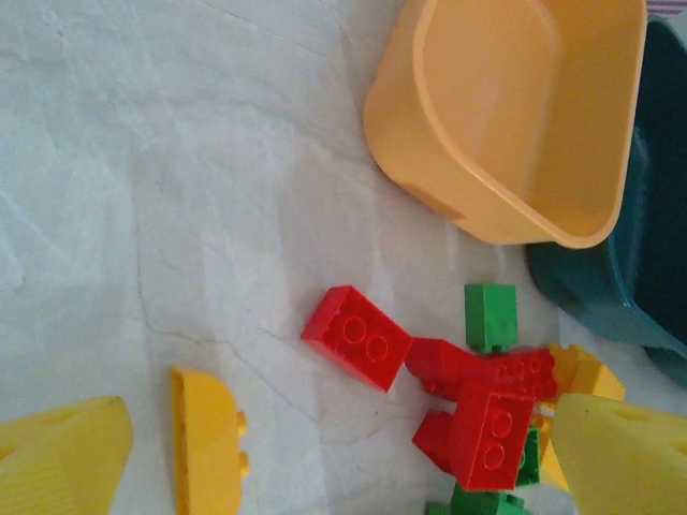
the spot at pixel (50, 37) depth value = 6.7 inches
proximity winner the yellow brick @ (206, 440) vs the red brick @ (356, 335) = the yellow brick
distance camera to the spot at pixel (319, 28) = 9.3 inches
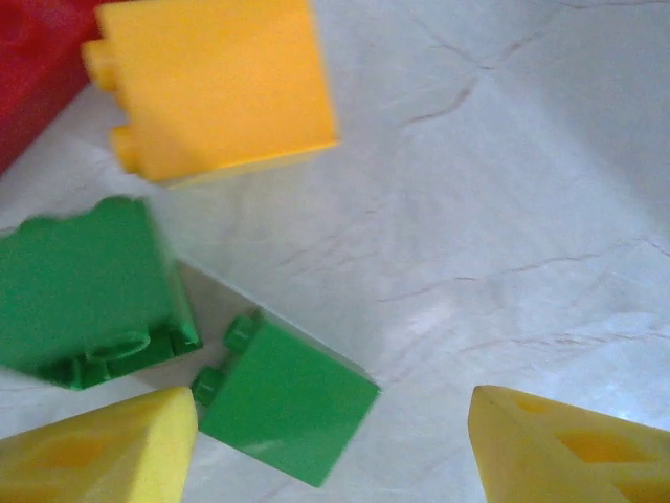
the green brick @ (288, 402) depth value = 4.1 inches
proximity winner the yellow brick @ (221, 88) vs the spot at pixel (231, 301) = the yellow brick @ (221, 88)
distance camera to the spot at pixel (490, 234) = 5.2 inches
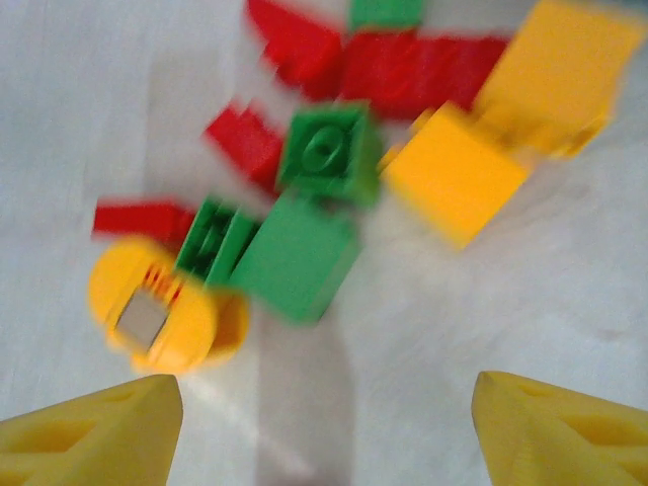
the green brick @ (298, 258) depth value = 5.6 inches
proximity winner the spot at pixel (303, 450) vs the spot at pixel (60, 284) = the spot at pixel (303, 450)
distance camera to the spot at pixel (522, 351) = 5.9 inches
